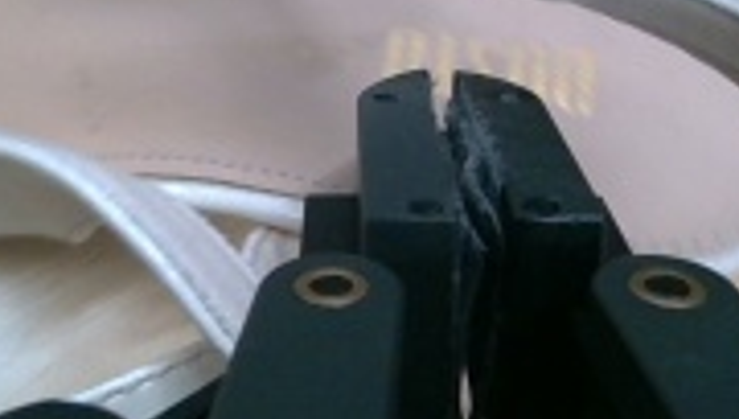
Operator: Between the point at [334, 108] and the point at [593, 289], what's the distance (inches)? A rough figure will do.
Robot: 4 in
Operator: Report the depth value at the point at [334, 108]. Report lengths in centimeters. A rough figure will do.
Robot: 17 cm
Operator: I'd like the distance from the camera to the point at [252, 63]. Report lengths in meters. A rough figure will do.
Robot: 0.17 m
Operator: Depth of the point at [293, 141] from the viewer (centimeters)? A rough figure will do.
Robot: 17 cm
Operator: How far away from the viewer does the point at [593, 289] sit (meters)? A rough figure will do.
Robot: 0.08 m
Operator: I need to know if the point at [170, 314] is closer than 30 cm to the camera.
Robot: Yep
